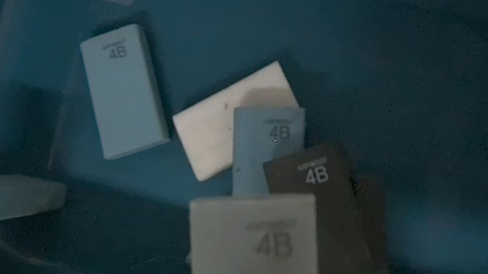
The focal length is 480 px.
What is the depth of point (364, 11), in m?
0.183
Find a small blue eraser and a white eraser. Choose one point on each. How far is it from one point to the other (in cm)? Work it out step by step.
Small blue eraser: pixel (117, 62), depth ≈ 18.6 cm
White eraser: pixel (254, 243), depth ≈ 9.1 cm
Gap in the image plane ≈ 6.6 cm
Depth gap = 18.6 − 9.1 = 9.5 cm
Distance = √(gap in the image plane² + depth gap²) = √(6.6² + 9.5²) = 11.6 cm
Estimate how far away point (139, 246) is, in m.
0.187
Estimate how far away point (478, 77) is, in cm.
17.4
